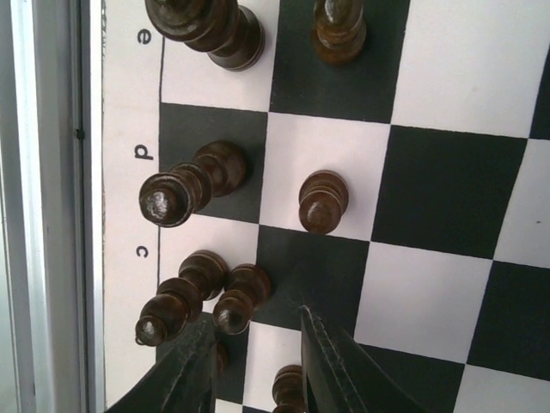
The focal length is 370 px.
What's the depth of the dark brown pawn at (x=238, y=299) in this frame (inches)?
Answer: 4.4
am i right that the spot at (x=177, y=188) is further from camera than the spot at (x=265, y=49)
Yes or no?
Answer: no
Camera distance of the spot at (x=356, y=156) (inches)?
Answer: 4.5
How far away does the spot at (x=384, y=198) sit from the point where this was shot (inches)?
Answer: 4.6
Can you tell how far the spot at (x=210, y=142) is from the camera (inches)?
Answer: 4.7
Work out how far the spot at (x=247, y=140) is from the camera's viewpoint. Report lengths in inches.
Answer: 4.7
